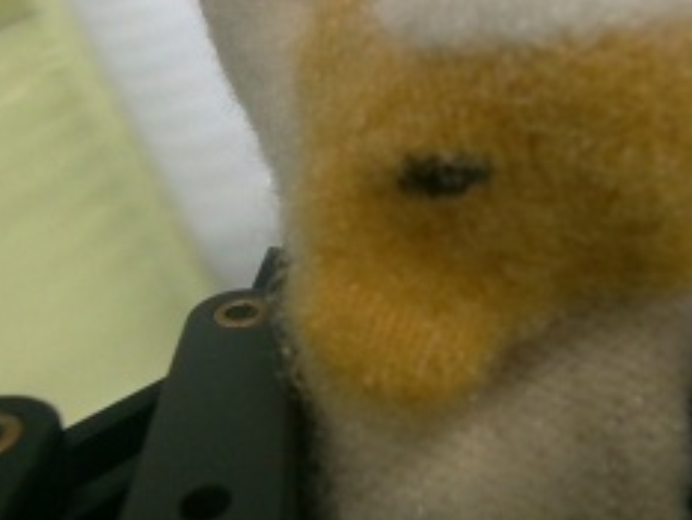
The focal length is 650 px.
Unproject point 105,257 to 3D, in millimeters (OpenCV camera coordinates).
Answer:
(-89, -1, 253)

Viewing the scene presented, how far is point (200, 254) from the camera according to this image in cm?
25.3

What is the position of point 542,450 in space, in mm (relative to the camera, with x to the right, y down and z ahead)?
(19, 18, 62)

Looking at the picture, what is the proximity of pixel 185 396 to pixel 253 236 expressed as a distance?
0.18 metres

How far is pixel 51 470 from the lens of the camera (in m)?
0.07

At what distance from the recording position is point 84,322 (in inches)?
9.67

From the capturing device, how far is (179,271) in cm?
24.7

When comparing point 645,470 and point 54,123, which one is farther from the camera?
point 54,123

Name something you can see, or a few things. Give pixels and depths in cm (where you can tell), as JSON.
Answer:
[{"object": "plush toy", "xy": [533, 218]}, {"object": "plush fox", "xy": [533, 173]}, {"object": "green basket", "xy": [13, 200], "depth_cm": 26.3}]

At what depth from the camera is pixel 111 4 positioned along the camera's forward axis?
0.958 feet

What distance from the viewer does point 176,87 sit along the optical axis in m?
0.28

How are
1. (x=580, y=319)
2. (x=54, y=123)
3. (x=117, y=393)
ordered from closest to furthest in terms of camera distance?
(x=580, y=319), (x=117, y=393), (x=54, y=123)

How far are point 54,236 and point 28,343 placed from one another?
4.1 centimetres

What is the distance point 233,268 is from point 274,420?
18.6 centimetres

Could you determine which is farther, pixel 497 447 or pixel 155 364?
pixel 155 364

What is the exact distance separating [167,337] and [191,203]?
53 millimetres

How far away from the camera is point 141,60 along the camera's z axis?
282 millimetres

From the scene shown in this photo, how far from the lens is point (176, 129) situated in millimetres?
270
